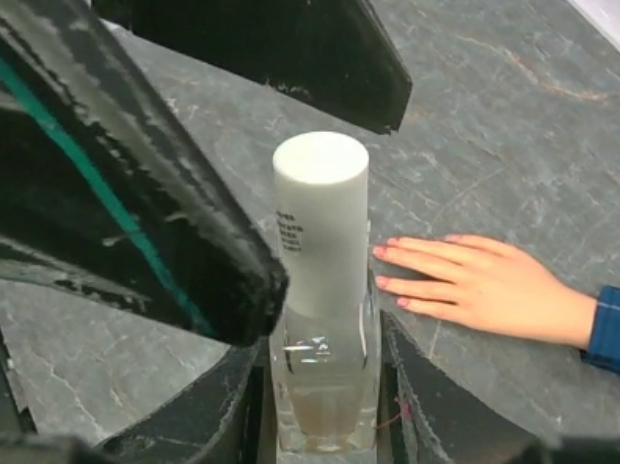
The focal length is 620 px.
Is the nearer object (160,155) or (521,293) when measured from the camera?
(160,155)

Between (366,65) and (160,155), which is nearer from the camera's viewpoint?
(160,155)

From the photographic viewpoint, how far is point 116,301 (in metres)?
0.079

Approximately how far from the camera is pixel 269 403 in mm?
96

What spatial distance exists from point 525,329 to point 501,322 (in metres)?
0.020

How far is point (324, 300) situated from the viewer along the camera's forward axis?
0.352ft

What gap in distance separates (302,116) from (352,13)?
0.520 m

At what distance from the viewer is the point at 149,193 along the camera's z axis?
0.067 m

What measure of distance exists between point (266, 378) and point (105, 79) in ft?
0.214

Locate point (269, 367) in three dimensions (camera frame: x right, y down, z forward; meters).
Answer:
(-0.008, 0.025, 0.115)

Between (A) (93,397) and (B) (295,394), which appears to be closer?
(B) (295,394)

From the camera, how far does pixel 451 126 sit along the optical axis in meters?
0.633

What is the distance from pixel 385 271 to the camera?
1.818 ft

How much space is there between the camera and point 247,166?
0.607 m

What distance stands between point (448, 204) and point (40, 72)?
0.551 m

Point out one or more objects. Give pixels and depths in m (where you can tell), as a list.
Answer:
- small clear bottle [319, 333]
- white cap [319, 215]: 0.097 m

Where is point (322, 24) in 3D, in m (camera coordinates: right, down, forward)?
(0.003, -0.042, 0.125)

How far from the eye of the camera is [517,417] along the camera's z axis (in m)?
0.495
